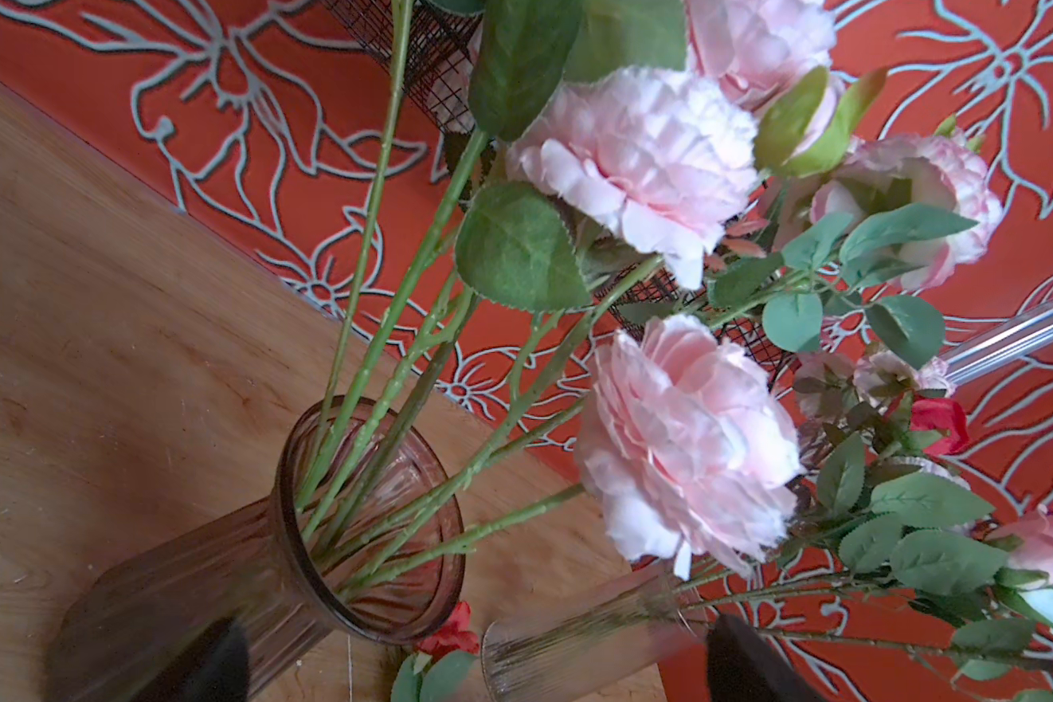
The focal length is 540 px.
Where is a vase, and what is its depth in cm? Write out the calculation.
Pixel: (575, 645)
Endpoints: (486, 684), (696, 605)
Size in the image = √((696 − 486)² + (684 − 605)²) = 224 px
True size ≈ 20.8 cm
Depth = focal length × true size / size in the image = 540 × 20.8 / 224 = 50.1 cm
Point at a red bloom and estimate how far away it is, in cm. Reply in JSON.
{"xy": [936, 412], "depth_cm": 45.5}
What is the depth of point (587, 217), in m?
0.15
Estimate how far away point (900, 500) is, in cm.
40.2
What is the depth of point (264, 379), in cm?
49.6
